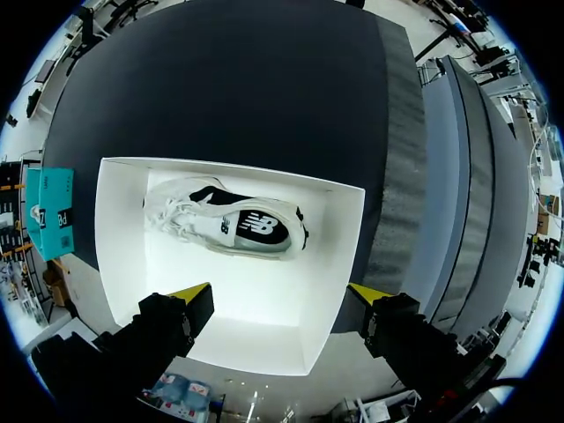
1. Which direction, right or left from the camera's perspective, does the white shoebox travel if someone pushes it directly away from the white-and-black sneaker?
left
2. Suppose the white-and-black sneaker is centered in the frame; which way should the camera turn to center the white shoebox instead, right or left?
left
